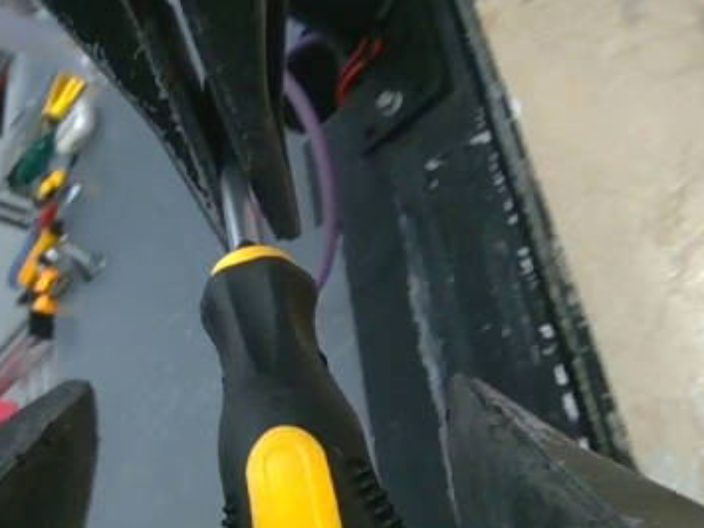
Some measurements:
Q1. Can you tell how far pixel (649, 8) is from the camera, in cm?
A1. 36.9 cm

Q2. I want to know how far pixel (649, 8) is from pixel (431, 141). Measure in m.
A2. 0.129 m

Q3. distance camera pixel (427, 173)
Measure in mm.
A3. 452 mm

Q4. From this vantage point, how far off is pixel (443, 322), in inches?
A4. 16.3 in

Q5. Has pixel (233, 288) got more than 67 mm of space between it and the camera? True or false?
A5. True

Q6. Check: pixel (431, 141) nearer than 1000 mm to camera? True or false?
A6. True

